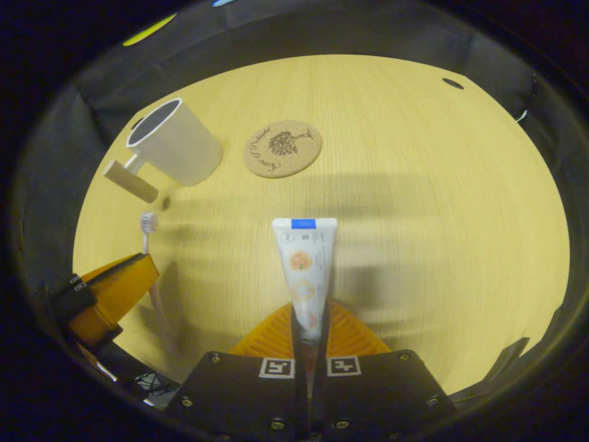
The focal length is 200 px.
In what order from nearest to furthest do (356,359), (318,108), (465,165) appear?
1. (356,359)
2. (465,165)
3. (318,108)

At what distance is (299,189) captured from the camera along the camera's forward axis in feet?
0.616

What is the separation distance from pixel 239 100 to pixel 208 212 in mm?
241

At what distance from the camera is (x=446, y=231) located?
142 millimetres

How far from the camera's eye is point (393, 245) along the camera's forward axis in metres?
0.151

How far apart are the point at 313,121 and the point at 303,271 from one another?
0.202 metres

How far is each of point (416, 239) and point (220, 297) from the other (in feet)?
0.629

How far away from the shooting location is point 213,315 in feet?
0.537

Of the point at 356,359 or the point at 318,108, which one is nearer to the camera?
the point at 356,359

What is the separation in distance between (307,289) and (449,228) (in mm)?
144

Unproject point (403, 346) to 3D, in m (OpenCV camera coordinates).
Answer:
(0.092, 0.123, 0.118)

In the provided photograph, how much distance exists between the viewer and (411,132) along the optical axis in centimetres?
18.4

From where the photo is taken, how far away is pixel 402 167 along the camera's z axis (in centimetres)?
17.2

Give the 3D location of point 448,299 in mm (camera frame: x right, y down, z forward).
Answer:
(135, 79, 122)

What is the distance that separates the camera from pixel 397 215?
0.159 metres

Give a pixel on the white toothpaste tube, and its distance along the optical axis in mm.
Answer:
[305, 264], 126 mm

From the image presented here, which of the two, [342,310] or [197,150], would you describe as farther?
[197,150]

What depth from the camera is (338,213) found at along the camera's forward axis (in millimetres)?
171
